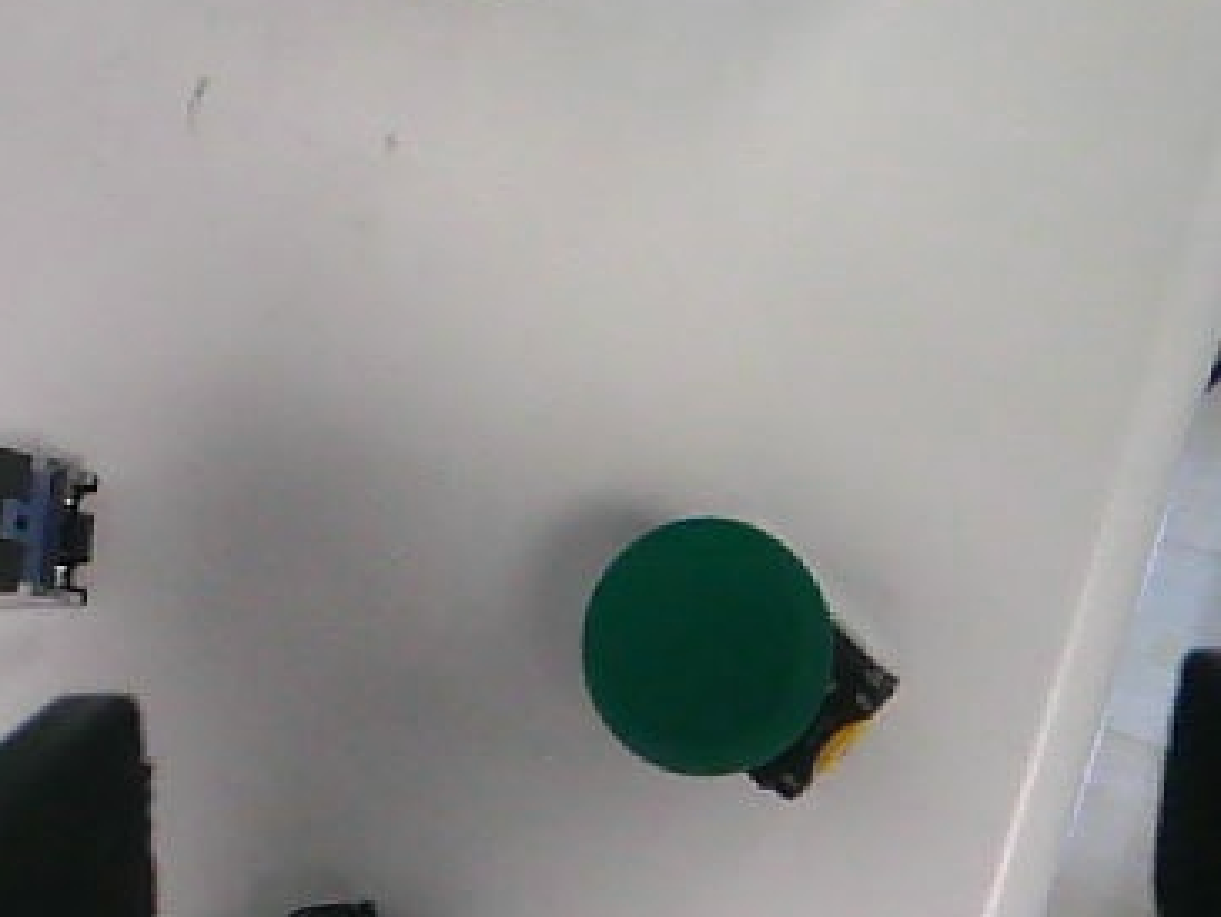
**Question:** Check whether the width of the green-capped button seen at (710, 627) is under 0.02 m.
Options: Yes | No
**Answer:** No

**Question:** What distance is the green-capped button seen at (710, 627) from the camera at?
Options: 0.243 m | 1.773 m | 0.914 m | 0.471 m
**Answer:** 0.243 m

